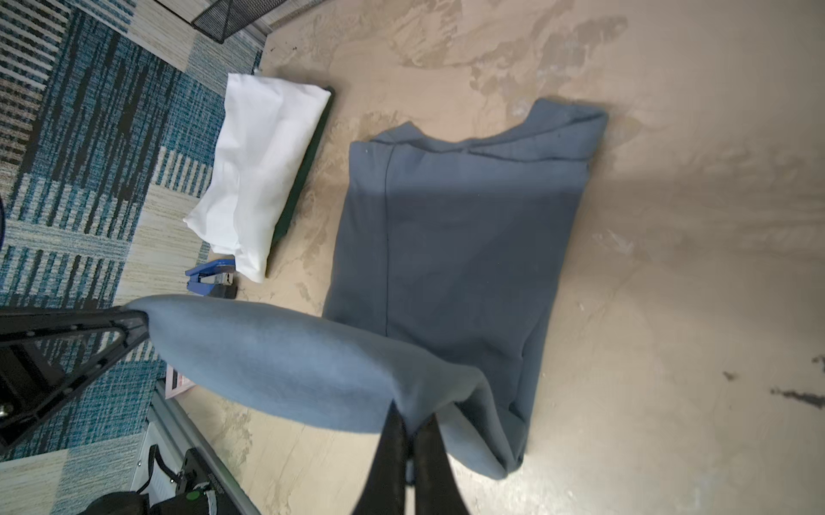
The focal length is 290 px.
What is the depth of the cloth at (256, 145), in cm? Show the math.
True size ≈ 26.7 cm
Opposite edges: (218, 252), (281, 79)
Size in the image = √((281 - 218)² + (252 - 79)²) = 184 px
Depth = focal length · true size / size in the image = 290 · 26.7 / 184 = 42.1 cm
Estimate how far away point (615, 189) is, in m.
0.207
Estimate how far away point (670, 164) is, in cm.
19.1
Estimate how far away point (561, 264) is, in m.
0.215
